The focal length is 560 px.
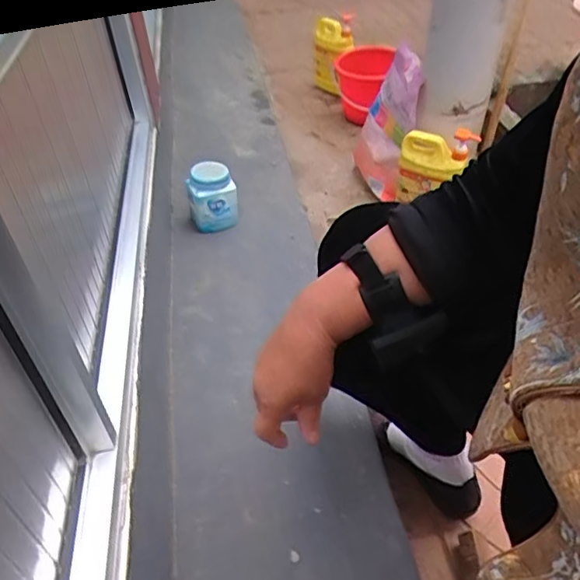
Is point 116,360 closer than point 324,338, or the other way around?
point 324,338

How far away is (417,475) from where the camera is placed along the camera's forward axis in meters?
0.850

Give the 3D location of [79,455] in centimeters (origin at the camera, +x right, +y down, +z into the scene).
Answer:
(-20.3, 16.0, 53.7)

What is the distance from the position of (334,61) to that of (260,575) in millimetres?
1943

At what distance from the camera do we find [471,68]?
1313 millimetres

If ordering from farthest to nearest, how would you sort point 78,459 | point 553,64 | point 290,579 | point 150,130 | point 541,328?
point 553,64 → point 150,130 → point 290,579 → point 78,459 → point 541,328

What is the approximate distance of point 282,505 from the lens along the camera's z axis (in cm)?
70.6

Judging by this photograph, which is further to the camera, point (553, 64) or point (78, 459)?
point (553, 64)

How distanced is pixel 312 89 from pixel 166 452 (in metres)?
2.042

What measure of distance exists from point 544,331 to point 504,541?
638 millimetres

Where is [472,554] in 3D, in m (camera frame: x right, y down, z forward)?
(0.245, 0.356, 0.750)

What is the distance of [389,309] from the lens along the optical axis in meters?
0.480

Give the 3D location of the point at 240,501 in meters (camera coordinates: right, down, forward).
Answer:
(-0.063, 0.270, 0.712)

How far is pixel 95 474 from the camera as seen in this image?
1.897 feet

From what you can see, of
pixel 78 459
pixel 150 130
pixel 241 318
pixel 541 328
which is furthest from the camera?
pixel 150 130

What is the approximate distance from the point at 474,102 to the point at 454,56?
4.65 inches

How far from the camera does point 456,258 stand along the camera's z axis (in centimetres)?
47.0

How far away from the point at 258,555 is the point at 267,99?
1713 millimetres

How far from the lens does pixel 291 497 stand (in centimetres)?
71.3

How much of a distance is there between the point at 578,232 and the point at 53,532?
0.462m

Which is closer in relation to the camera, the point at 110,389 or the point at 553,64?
the point at 110,389

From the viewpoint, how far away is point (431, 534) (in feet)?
2.629

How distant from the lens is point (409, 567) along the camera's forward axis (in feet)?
2.084
